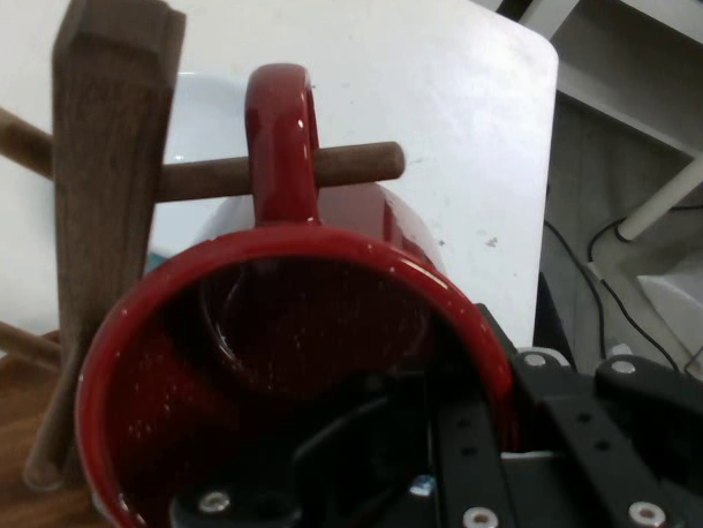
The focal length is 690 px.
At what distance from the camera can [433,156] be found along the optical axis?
23.20 inches

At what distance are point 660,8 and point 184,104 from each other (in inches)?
35.73

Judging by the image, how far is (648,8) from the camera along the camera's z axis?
1.107 meters

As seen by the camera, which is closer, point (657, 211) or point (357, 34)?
point (357, 34)

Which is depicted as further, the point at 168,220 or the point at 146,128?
the point at 168,220

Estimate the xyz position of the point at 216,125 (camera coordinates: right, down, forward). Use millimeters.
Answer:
(-94, -97, 487)

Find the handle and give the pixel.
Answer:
(284, 136)

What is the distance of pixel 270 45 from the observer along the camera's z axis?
583 mm

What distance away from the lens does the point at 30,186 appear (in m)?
0.449

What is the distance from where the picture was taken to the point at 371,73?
610mm

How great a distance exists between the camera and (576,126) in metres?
1.554

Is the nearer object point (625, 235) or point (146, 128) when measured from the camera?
point (146, 128)

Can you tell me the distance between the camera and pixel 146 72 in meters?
0.141

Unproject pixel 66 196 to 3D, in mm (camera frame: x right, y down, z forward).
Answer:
(-67, -16, 166)

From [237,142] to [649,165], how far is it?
1.322 meters

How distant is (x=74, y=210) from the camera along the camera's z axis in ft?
0.555

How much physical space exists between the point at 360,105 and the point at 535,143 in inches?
6.76

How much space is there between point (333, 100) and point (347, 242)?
46.5cm
